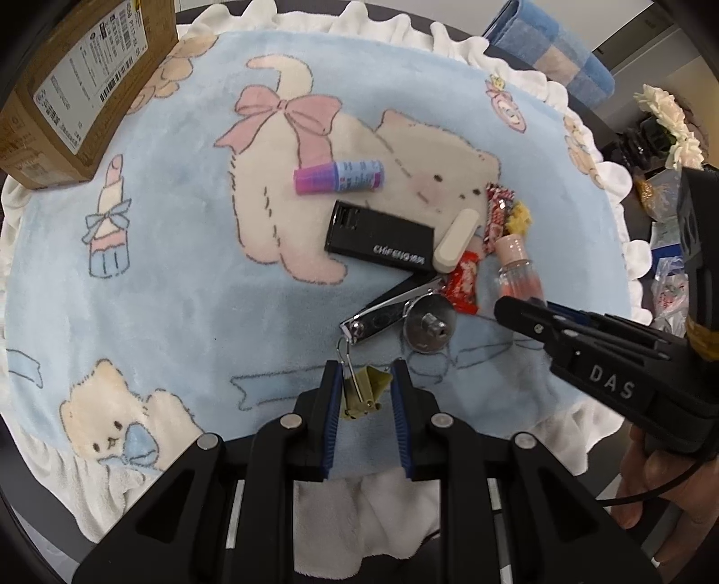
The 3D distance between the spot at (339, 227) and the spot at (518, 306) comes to 115 millimetres.
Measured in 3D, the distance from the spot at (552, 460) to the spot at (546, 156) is 333 millimetres.
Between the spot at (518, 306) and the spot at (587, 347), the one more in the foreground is the spot at (587, 347).
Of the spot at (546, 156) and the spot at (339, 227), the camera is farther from the spot at (546, 156).
